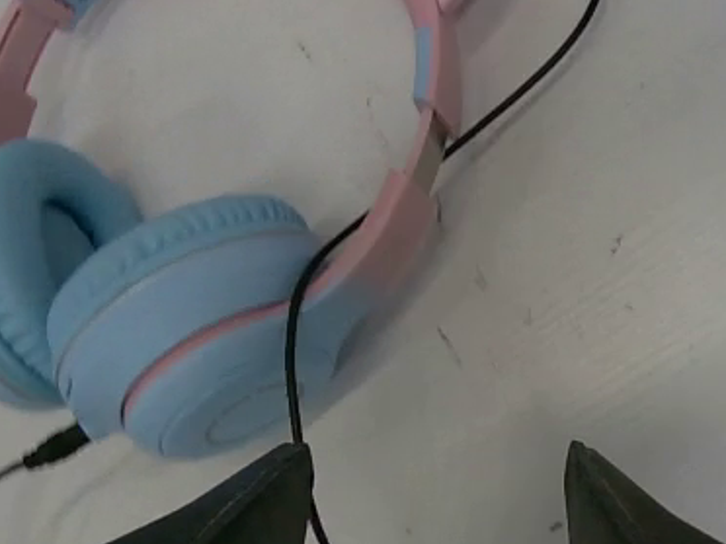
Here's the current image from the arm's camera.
- If something were placed exactly halfway between the ear cup located at (215, 262) and the headphones located at (36, 287), would it appear to the right of the ear cup located at (215, 262)?
- no
- Would pushing the ear cup located at (215, 262) to the right, as seen from the camera, move it toward the headphones located at (36, 287)?
- no
